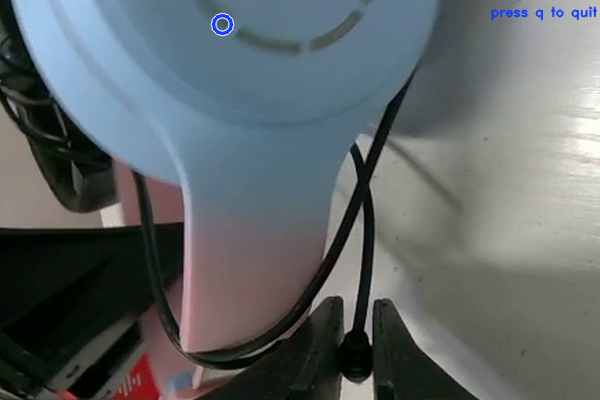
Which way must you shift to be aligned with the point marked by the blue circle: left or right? Left.
